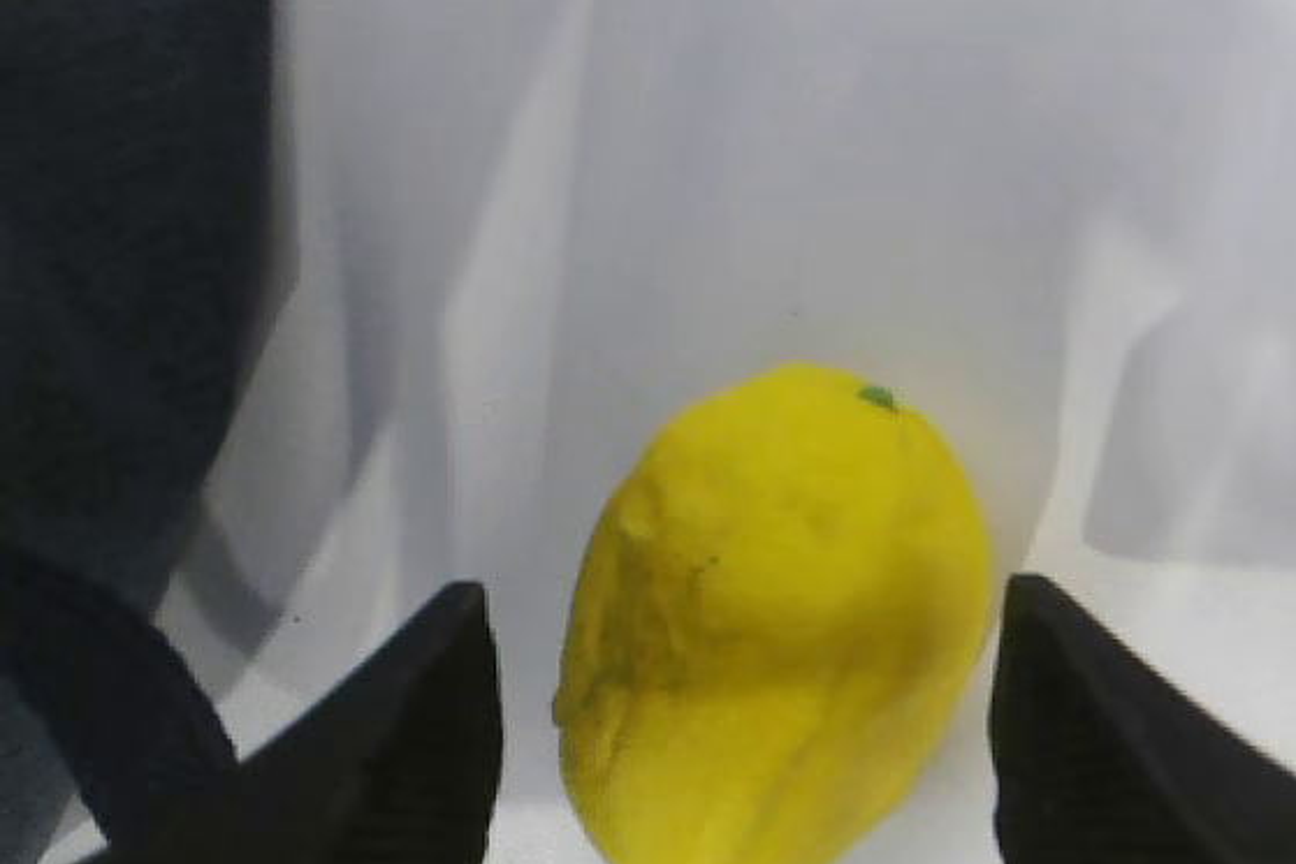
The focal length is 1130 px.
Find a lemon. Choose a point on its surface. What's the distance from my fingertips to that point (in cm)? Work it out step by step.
Where the fingertips would meet: pixel (736, 658), depth ≈ 12.1 cm
Lemon: pixel (777, 624), depth ≈ 12.4 cm
Ahead = object depth - fingertip depth = 12.4 - 12.1 = 0.3 cm
Right of the fingertips ≈ 0.5 cm
Down from the fingertips ≈ -0.3 cm
Distance = √(ahead² + right² + down²) = √(0.3² + 0.5² + (-0.3)²) = 0.7 cm
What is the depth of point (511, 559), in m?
0.195
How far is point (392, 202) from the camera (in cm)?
20.3
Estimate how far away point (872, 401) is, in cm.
13.4
